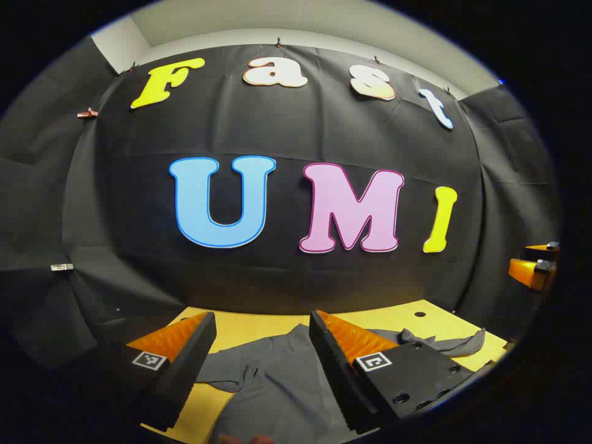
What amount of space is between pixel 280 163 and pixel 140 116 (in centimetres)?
62.0

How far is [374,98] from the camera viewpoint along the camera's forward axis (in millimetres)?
590

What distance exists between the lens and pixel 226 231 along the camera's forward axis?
22.60 inches

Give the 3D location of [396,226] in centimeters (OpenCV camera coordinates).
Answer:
(35.8, 1.4, 63.7)

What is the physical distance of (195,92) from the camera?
0.510m

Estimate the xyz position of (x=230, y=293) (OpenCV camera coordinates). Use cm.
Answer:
(-23.6, 30.5, 65.7)

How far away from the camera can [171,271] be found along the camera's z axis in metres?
0.600

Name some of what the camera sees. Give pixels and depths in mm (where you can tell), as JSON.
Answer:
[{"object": "yellow table", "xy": [245, 327], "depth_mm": 595}, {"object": "dark grey garment", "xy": [274, 378]}]

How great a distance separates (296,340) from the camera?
529 mm

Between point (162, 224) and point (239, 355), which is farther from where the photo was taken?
point (162, 224)

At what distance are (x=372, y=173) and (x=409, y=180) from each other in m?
0.168

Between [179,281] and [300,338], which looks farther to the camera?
[179,281]

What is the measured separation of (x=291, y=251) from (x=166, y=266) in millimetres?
462

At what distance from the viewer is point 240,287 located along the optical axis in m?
0.649

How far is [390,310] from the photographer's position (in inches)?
27.90

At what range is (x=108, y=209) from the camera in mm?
490

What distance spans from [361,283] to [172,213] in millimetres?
717
